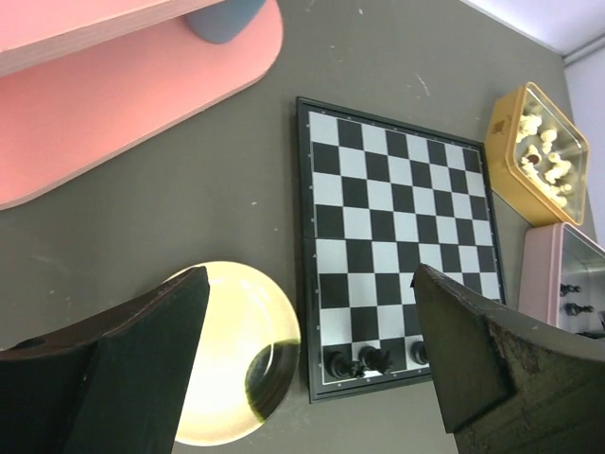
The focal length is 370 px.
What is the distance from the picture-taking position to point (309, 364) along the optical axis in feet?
1.139

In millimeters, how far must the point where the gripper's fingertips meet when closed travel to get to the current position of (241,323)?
212

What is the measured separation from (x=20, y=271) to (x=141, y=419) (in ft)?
0.824

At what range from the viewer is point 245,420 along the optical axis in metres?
0.317

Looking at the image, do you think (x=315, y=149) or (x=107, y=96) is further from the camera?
(x=315, y=149)

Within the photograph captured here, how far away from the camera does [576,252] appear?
2.073 ft

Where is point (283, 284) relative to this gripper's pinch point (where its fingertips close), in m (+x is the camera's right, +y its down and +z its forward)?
(-0.025, 0.038, 0.224)

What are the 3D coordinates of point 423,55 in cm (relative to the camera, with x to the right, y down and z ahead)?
(17.6, -26.2, 55.9)

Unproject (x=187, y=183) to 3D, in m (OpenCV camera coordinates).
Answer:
(-0.113, -0.041, 0.347)

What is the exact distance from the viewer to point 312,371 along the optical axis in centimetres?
34.7

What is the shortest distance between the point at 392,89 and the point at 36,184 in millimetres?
430

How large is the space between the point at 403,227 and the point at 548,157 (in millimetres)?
405

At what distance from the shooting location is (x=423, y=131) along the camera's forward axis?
1.611 feet

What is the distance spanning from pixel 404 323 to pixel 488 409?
338mm

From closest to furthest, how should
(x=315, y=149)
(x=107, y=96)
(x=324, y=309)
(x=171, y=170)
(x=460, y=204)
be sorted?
1. (x=107, y=96)
2. (x=171, y=170)
3. (x=324, y=309)
4. (x=315, y=149)
5. (x=460, y=204)

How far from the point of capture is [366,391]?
1.220 ft

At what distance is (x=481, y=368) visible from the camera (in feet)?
0.291

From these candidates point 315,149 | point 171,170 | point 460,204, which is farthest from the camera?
point 460,204

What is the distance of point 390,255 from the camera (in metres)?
0.421

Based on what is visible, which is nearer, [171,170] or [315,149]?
[171,170]

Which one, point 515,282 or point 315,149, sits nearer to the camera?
point 315,149

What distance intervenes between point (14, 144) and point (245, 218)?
0.624 ft

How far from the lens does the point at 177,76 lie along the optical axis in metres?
0.336

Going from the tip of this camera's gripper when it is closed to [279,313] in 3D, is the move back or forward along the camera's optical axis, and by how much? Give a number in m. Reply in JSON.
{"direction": "forward", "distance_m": 0.203}

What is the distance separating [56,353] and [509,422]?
90mm

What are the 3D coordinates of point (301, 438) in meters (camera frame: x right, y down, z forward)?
(-0.006, 0.202, 0.351)

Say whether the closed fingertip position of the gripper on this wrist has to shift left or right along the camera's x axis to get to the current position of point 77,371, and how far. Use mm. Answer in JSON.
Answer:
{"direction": "left", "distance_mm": 44}
